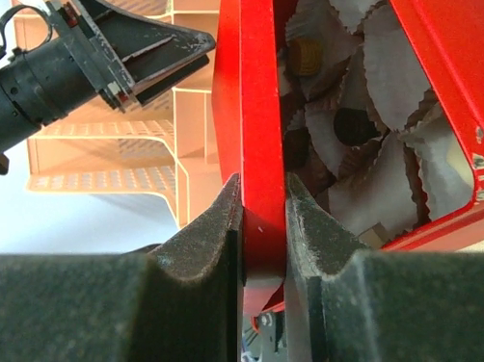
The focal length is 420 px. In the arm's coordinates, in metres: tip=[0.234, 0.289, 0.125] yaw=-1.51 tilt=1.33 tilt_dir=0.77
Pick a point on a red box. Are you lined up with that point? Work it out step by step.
Red box: at (470, 64)
Going straight down, the gripper lands at: (469, 166)
Gap right in the picture ≈ 0.027 m
Gap up in the picture ≈ 0.041 m
Picture right, in the arm's axes = (cos(yaw), sin(yaw)) = (cos(-1.51), sin(-1.51)) = (0.061, -0.998)
Picture up, in the arm's axes = (-sin(yaw), cos(yaw)) = (0.998, 0.061)
Move = gap right * picture right + gap up * picture up = 0.027 * (0.061, -0.998) + 0.041 * (0.998, 0.061) = (0.043, -0.024) m
Target = tip + move = (0.234, 0.289) + (0.043, -0.024) = (0.277, 0.265) m
Length of the move = sqrt(0.043^2 + (-0.024)^2) = 0.049 m
Lined up (within 0.02 m)? 0.049 >= 0.02, so no
